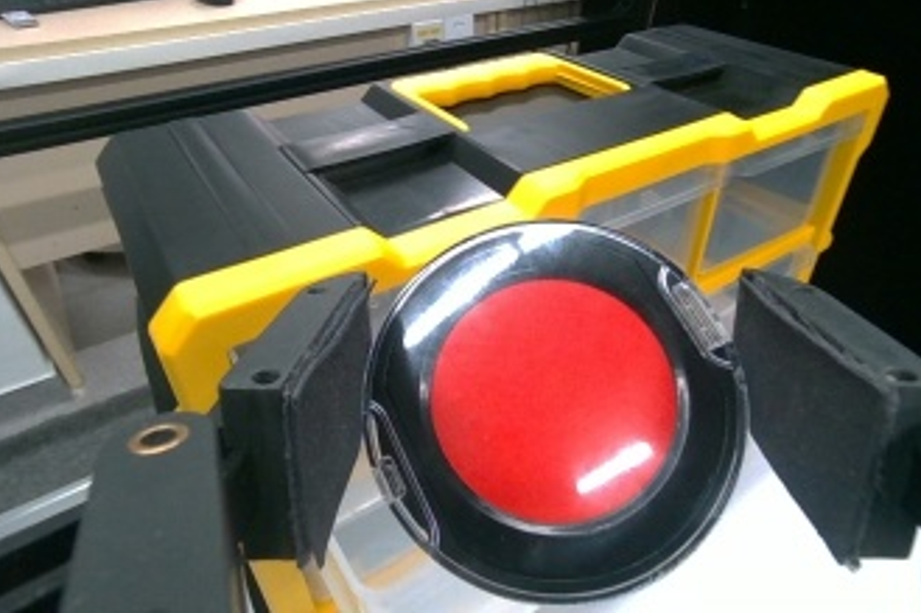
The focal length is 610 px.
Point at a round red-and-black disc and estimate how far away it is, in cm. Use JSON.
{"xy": [555, 407], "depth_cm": 8.3}
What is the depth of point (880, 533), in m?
0.071
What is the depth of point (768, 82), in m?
0.347
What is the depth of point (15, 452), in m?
1.251
